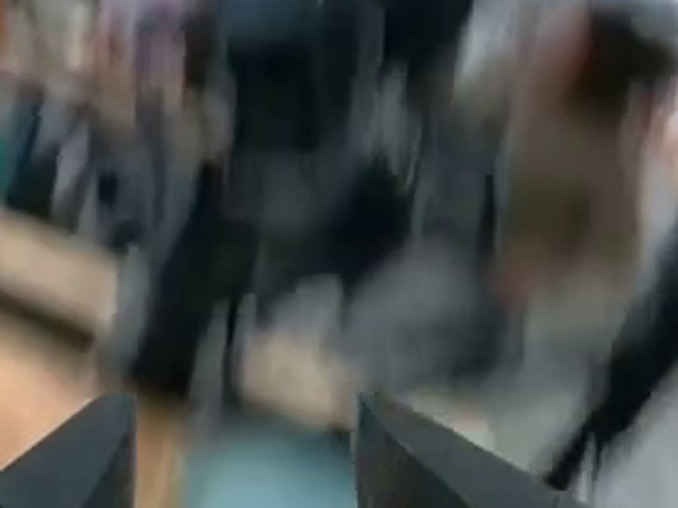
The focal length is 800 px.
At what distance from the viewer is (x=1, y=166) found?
71.99 inches

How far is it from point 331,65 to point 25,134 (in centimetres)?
162.1

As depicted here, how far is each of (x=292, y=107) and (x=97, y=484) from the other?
29.0cm

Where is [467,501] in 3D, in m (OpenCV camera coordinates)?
(0.011, 0.023, 0.076)

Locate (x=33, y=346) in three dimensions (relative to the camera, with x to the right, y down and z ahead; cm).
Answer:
(-27.8, 8.4, 68.9)

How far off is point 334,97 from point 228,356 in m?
0.417

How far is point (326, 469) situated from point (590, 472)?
22.9 centimetres

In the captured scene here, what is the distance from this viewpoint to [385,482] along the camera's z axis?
0.093 m

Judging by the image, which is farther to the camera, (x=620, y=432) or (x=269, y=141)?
(x=620, y=432)

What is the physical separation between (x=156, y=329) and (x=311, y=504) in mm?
202

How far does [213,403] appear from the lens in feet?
2.383

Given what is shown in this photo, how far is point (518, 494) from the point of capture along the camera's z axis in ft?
0.259

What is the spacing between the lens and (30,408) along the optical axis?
24.26 inches

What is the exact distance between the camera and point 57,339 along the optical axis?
2.335ft

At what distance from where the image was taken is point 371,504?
9.7 centimetres

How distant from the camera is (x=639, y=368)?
2.362 feet

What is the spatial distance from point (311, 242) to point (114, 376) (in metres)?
0.430

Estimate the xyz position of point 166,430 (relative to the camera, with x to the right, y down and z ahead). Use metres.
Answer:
(-0.153, 0.156, 0.686)

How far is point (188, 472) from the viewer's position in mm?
633
